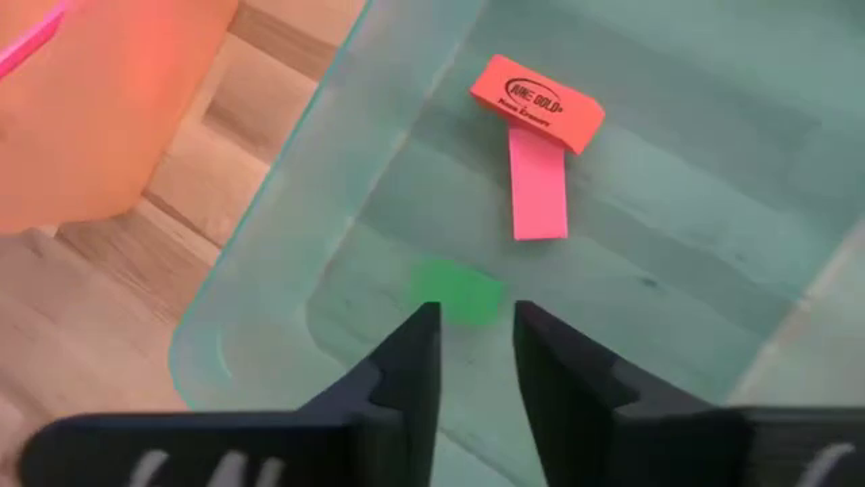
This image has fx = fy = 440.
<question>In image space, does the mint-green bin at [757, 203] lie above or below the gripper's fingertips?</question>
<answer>Above</answer>
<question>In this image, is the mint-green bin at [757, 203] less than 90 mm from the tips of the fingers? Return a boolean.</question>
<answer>False</answer>
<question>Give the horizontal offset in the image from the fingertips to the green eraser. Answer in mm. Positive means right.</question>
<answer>-2</answer>
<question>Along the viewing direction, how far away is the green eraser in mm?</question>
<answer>189</answer>
